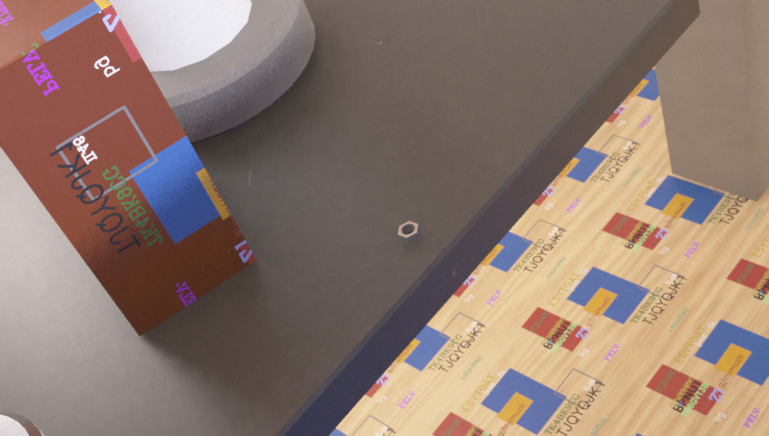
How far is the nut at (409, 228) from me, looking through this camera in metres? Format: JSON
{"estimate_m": 0.534}

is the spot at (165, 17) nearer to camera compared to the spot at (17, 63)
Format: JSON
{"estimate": false}

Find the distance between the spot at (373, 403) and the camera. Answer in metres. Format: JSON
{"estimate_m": 1.376}

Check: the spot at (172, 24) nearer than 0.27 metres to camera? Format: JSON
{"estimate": false}

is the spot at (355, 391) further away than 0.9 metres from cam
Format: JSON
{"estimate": false}

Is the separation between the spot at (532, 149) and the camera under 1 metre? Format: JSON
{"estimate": true}

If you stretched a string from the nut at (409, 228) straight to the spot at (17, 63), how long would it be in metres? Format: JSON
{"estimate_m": 0.197}

